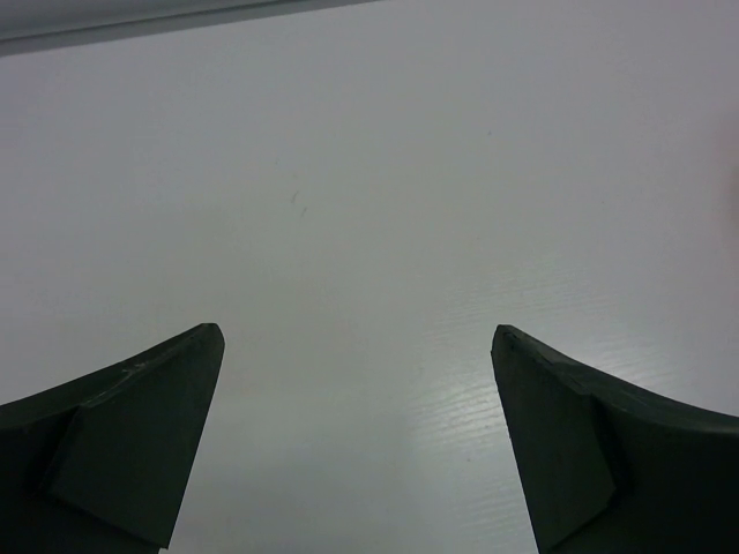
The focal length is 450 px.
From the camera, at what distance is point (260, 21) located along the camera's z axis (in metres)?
0.457

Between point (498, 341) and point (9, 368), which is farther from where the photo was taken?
point (9, 368)

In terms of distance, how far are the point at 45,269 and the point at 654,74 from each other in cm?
56.4

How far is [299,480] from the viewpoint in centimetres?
30.1

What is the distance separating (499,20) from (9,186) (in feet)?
1.587

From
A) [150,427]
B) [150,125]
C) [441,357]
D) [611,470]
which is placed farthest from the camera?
[150,125]

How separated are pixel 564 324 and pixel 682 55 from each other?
0.999 ft

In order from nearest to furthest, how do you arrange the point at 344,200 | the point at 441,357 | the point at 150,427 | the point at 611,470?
1. the point at 611,470
2. the point at 150,427
3. the point at 441,357
4. the point at 344,200

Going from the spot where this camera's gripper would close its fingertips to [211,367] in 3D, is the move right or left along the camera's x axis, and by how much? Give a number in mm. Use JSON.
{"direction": "left", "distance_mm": 45}

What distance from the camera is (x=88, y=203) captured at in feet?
1.259

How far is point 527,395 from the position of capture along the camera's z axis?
0.381 ft

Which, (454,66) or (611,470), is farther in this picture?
(454,66)

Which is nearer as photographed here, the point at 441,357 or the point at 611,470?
the point at 611,470

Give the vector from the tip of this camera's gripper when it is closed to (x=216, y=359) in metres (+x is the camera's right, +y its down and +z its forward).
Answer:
(-0.045, 0.009, -0.002)

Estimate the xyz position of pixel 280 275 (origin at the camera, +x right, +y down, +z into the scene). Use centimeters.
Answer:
(-7.3, -0.6, 35.5)

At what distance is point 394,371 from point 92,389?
0.250m

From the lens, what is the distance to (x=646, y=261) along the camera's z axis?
1.152ft

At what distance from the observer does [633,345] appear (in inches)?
12.90

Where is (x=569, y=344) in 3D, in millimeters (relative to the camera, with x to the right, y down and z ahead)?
(145, 45, 329)

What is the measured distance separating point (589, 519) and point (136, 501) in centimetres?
9.3

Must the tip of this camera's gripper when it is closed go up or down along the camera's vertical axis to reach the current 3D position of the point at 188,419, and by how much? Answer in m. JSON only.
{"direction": "down", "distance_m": 0.021}

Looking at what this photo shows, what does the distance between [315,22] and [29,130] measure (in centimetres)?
29.1

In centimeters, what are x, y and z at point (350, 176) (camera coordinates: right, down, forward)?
(-1.9, -9.2, 38.6)

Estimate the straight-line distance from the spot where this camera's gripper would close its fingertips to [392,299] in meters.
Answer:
0.197

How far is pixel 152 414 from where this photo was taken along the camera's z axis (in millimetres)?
104

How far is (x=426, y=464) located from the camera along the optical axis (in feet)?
0.993

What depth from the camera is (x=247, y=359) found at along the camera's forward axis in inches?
13.07
